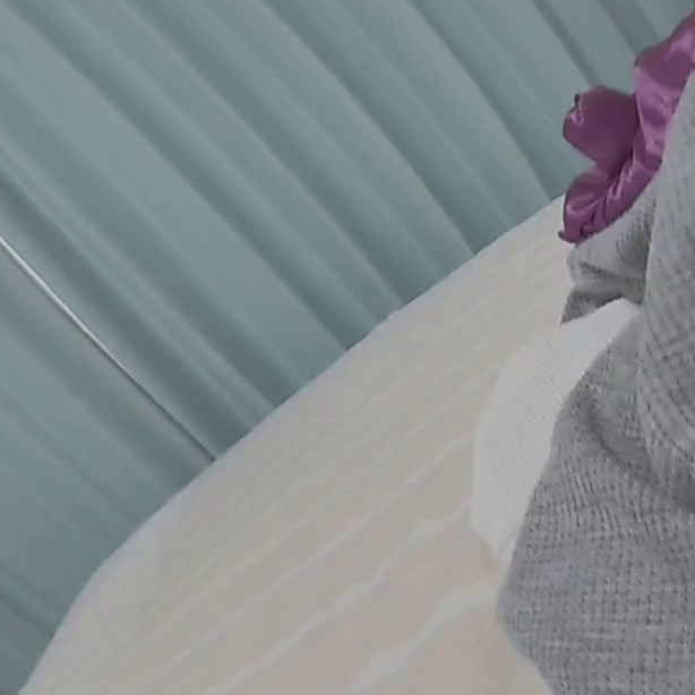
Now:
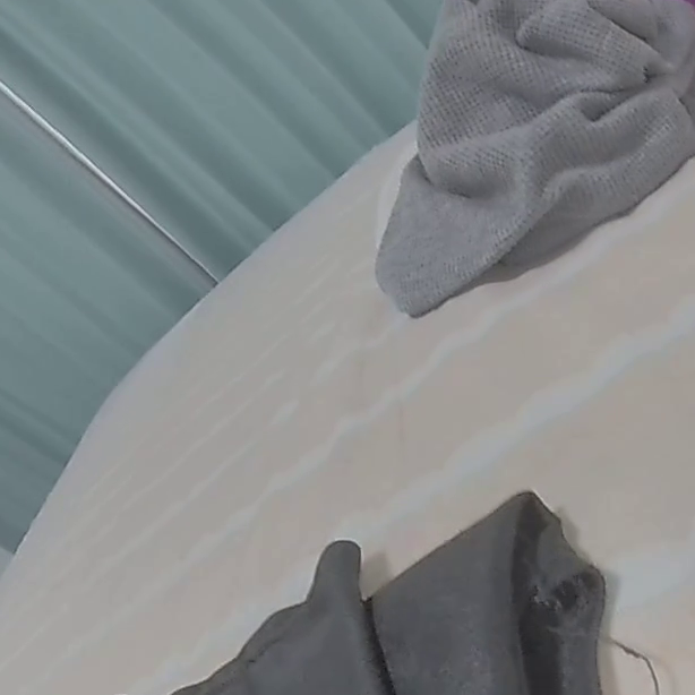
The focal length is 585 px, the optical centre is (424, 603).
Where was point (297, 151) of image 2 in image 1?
[304, 320]
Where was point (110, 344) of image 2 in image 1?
[102, 515]
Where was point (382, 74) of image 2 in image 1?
[396, 239]
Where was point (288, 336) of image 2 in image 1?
[320, 633]
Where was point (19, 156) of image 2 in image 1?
[13, 310]
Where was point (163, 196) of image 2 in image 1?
[162, 362]
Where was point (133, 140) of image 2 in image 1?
[131, 301]
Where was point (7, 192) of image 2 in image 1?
out of view
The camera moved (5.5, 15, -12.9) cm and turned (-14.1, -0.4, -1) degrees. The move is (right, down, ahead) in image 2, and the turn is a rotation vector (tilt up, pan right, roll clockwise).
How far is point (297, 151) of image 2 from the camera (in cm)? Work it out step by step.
Match in image 1: (304, 320)
Lens distortion: too large to triangulate
Depth by eye ≈ 114.6 cm
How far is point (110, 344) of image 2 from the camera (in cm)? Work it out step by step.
Match in image 1: (102, 515)
Lens distortion: too large to triangulate
Depth by eye ≈ 153.6 cm
